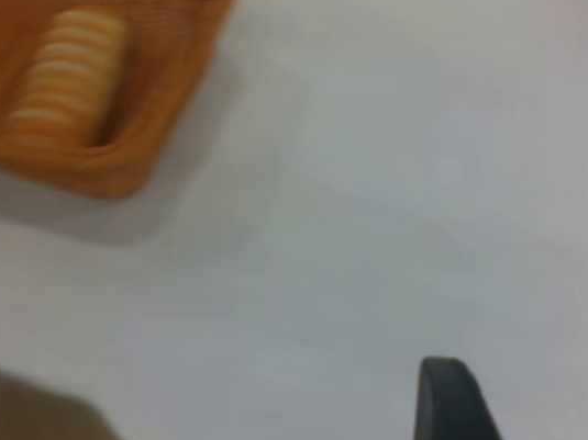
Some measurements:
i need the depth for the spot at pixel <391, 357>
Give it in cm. 44.6 centimetres
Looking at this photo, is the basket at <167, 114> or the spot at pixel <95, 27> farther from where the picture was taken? the spot at pixel <95, 27>
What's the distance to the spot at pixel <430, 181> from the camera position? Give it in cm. 52.4 centimetres
